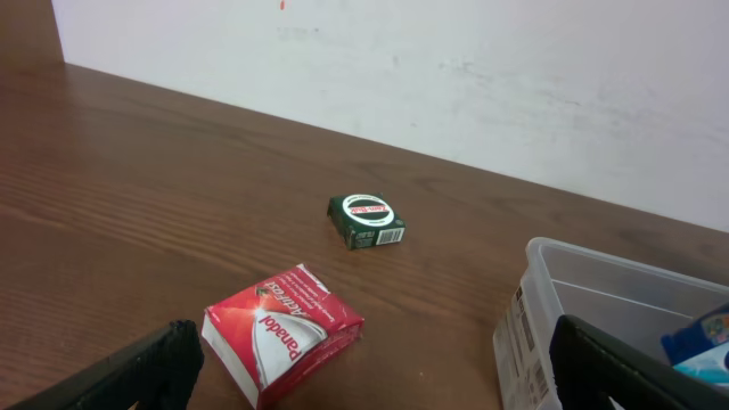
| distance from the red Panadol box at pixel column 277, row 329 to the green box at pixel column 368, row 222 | 16 centimeters. |
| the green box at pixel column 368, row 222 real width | 7 centimeters. |
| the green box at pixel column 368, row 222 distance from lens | 38 centimeters. |
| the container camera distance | 29 centimeters. |
